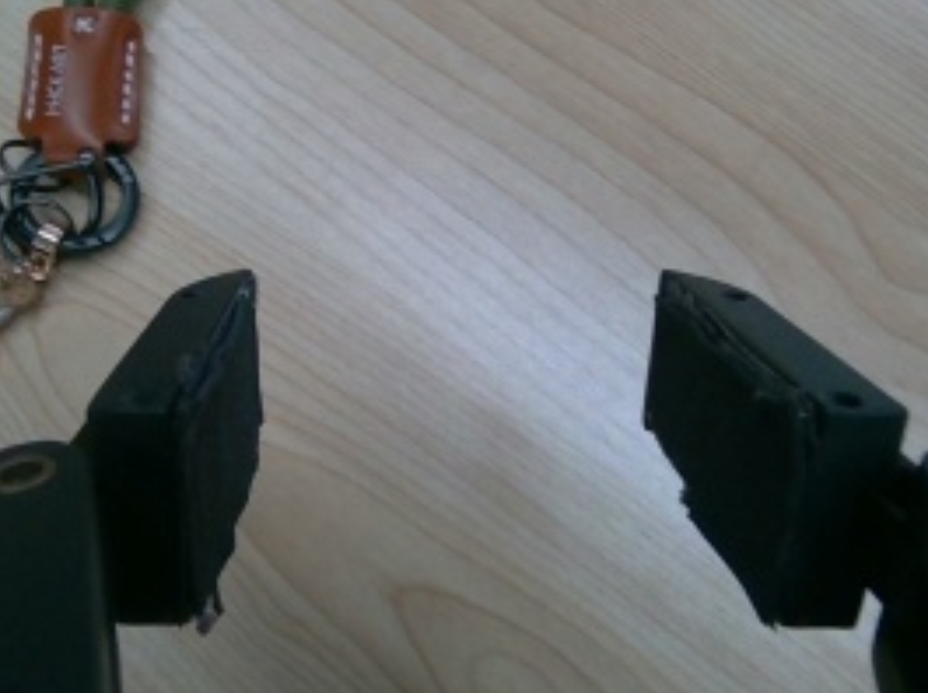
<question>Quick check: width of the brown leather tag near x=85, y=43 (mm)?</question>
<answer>25 millimeters wide.</answer>
